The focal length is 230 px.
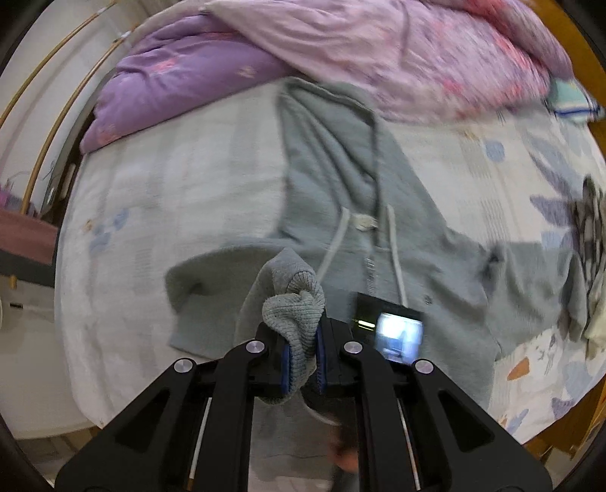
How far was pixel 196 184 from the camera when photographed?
0.40 metres

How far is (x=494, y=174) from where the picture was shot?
314 millimetres

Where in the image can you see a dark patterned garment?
(587,235)

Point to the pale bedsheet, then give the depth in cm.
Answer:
(171, 197), 40.2 cm

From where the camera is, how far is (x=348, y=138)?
0.35 metres

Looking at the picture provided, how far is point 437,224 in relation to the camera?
305 mm

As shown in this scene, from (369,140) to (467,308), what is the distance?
298 millimetres

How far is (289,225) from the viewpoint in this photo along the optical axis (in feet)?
1.09

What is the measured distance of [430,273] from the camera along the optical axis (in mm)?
286

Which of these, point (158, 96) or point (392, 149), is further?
point (158, 96)

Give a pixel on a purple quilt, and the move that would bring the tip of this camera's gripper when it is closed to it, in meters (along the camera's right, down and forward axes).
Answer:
[182, 80], offset (-0.298, -0.439, 0.279)

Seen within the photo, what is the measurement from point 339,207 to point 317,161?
8.9 centimetres

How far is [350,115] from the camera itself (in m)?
0.36

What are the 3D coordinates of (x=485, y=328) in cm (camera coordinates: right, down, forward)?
(26.7, 12.4, 24.5)

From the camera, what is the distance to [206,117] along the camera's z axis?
445 millimetres

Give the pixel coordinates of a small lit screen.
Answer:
(398, 329)

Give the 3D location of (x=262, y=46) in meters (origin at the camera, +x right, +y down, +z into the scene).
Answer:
(-0.090, -0.436, 0.371)

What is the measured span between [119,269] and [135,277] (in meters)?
0.06

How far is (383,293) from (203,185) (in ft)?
1.16

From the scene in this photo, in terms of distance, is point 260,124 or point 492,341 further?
point 260,124

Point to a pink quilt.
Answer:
[398,49]

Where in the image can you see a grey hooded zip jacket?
[341,197]

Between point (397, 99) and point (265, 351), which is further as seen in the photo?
point (397, 99)
